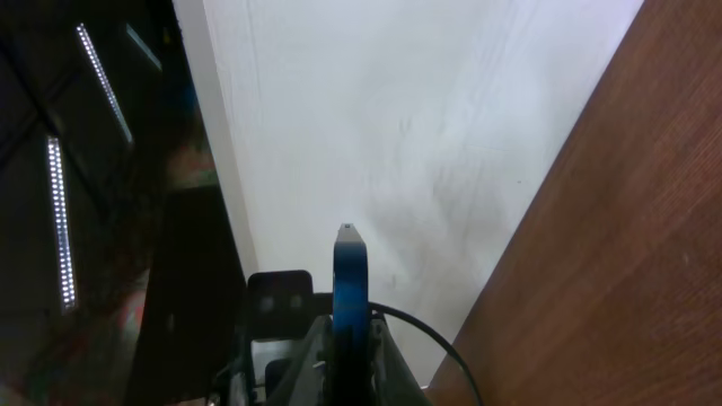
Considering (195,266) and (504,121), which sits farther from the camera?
(195,266)

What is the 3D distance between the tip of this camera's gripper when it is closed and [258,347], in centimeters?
14.6

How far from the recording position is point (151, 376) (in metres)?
1.154

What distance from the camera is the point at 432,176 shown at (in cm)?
42.0

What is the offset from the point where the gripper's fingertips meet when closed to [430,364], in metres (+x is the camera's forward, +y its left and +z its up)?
(0.752, -0.169, -0.344)

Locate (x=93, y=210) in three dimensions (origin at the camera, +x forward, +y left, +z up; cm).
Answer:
(221.6, 161.7, -5.3)

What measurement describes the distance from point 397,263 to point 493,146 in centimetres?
21.6

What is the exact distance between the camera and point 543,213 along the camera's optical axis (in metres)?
0.466

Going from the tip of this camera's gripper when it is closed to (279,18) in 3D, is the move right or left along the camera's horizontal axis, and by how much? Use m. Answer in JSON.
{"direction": "left", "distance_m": 0.059}

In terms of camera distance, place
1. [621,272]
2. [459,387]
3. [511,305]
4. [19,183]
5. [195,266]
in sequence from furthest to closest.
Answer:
[19,183] → [195,266] → [459,387] → [511,305] → [621,272]

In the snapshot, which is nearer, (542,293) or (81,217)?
(542,293)

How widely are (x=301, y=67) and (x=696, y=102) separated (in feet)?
1.028

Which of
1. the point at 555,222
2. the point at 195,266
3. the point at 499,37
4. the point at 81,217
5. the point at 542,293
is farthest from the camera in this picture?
the point at 81,217

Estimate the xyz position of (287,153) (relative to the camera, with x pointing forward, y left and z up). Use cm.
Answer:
(36.0, 6.9, 4.7)

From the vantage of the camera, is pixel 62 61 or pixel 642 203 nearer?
pixel 642 203

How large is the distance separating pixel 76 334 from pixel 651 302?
8.504ft

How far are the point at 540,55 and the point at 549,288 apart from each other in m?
0.288

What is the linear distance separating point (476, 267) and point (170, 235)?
1.227 m

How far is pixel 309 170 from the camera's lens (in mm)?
380

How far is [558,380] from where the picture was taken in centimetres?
46.1

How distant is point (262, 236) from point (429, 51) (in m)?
0.274

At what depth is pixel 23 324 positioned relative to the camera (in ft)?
6.285

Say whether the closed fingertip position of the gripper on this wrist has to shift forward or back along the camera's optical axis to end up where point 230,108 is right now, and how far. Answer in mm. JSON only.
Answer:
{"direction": "forward", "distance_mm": 221}

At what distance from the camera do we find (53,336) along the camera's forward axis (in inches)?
78.04

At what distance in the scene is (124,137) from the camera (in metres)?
2.416

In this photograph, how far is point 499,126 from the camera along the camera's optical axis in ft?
1.270

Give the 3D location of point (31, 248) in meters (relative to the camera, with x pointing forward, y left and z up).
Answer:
(1.995, 1.798, -0.259)
